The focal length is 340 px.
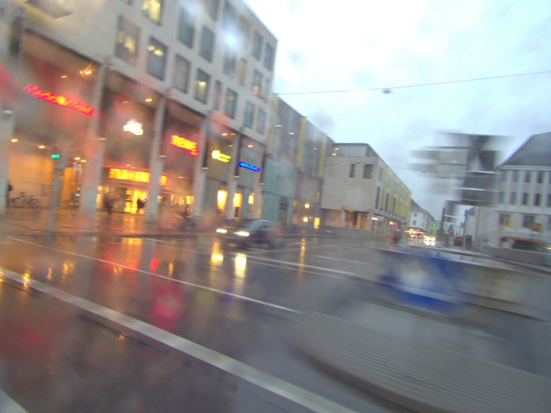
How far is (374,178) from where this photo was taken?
6246cm

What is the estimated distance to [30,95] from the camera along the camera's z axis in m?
17.4

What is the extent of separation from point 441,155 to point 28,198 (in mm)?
25920

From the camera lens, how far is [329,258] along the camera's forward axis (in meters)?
15.4

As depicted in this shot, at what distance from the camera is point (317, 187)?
221ft

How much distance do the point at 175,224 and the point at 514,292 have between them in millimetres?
18168

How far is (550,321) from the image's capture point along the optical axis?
26.8 ft

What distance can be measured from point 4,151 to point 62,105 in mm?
4036

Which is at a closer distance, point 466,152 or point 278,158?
point 466,152

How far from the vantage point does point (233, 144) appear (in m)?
34.2

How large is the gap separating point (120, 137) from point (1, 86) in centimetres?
987

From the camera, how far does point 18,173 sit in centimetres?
2219

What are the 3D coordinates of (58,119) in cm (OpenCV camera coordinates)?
(-1423, -549, 2172)

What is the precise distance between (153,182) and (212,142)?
40.1 ft

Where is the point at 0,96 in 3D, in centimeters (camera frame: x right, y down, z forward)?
(-1337, -516, 1600)

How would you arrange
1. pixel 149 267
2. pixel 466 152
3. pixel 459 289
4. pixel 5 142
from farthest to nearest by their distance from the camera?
1. pixel 149 267
2. pixel 5 142
3. pixel 466 152
4. pixel 459 289

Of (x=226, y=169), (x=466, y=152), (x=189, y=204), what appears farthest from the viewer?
(x=226, y=169)

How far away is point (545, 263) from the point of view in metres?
35.2

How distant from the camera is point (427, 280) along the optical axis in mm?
3407

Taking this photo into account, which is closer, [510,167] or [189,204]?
[189,204]

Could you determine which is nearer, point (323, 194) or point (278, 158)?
point (278, 158)

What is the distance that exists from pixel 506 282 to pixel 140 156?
26.0 m

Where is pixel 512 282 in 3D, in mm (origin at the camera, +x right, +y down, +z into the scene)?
(6182, 1911, 9180)
